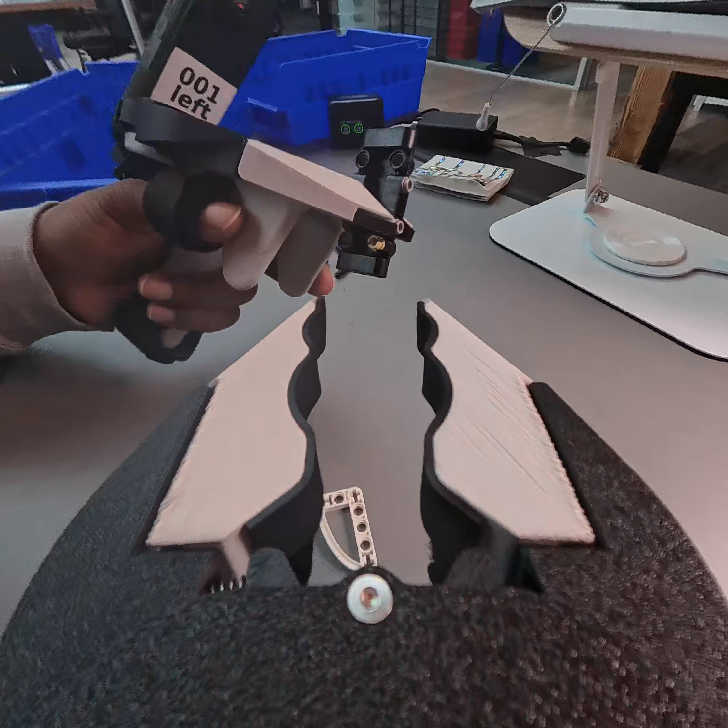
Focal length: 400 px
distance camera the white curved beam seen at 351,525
19.6 cm
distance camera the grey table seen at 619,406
23.3 cm
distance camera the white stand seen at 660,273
30.6 cm
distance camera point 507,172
44.9 cm
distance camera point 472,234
37.7 cm
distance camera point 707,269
30.8 cm
